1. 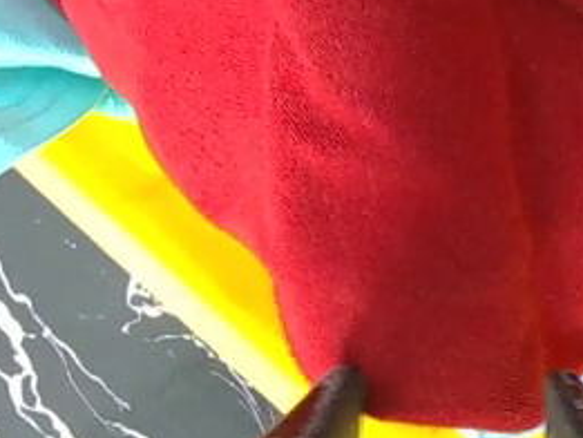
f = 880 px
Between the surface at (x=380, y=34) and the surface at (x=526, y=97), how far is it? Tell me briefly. They're about 1.1 in apart.
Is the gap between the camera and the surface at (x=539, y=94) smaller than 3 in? no
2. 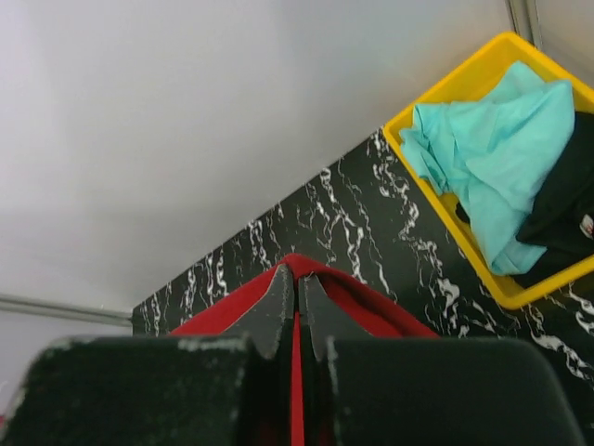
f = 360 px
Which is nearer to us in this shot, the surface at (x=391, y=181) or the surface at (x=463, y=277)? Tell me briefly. The surface at (x=463, y=277).
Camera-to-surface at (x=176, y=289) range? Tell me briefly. Approximately 38.7 in.
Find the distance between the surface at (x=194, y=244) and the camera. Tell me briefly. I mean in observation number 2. 35.5 in or so.
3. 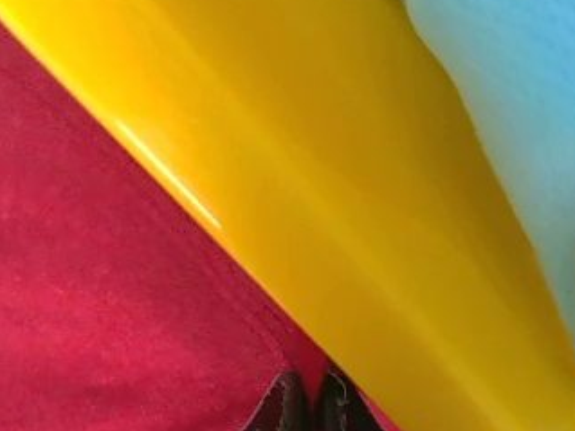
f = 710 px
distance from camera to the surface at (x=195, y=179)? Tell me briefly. The surface at (x=195, y=179) sits about 3.4 in away.
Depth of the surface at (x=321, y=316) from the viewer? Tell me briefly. It's 3.6 in away.
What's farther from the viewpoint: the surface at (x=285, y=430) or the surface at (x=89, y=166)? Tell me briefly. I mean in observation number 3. That's the surface at (x=89, y=166).
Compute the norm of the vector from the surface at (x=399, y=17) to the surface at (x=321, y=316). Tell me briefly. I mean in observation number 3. 1.9 in
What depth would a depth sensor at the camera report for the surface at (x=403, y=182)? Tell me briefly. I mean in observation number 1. 5.3 in from the camera.
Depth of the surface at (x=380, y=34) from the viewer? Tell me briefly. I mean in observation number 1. Approximately 5.0 in.
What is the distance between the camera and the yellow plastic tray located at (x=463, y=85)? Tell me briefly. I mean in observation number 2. Maybe 24.3 in.
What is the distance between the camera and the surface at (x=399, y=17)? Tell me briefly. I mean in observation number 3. The camera is 4.4 in from the surface at (x=399, y=17).
